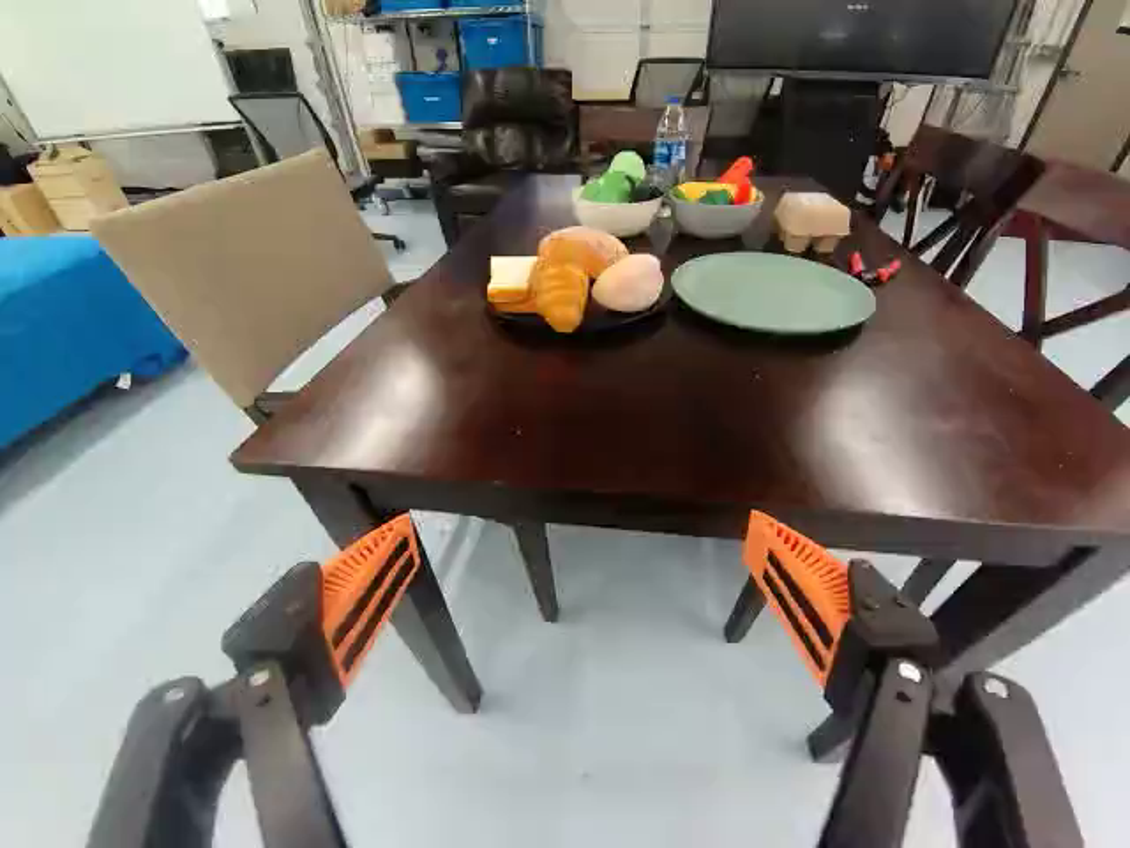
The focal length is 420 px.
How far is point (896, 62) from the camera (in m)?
2.602
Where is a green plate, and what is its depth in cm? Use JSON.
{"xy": [772, 295], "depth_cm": 57.1}
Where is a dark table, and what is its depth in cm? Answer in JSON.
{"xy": [530, 414], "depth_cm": 38.8}
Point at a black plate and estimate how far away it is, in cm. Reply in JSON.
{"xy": [613, 324], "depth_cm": 49.3}
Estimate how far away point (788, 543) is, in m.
0.153
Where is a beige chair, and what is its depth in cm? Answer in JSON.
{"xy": [248, 265], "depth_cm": 60.1}
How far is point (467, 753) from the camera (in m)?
0.804
